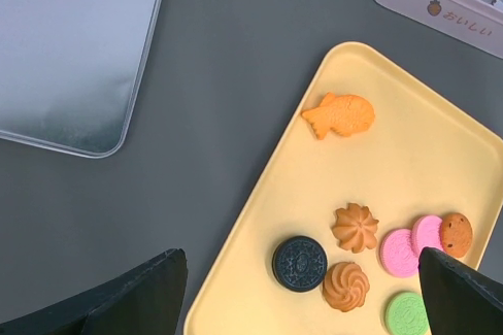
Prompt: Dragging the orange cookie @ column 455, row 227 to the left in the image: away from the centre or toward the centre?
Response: Toward the centre.

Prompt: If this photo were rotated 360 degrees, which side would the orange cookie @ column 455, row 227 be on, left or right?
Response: Right.

